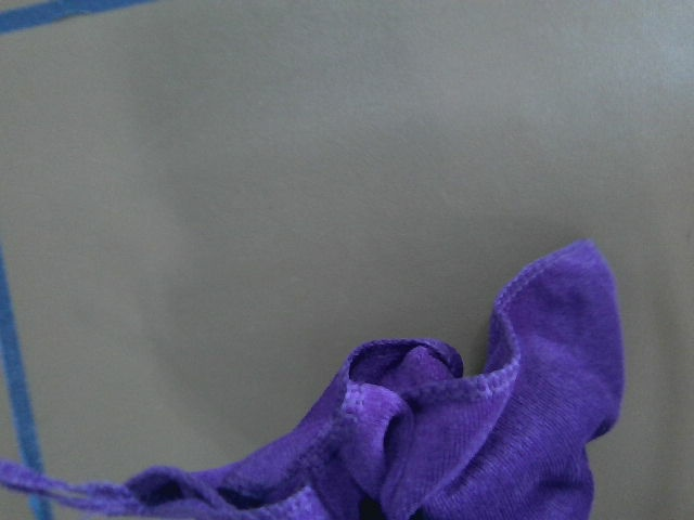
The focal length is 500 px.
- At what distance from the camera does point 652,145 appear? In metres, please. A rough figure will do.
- about 0.21 m
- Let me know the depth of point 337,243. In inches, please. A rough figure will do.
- about 9 in
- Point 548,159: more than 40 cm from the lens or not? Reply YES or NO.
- NO
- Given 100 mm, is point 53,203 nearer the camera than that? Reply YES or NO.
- NO
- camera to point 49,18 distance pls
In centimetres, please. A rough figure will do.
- about 22 cm
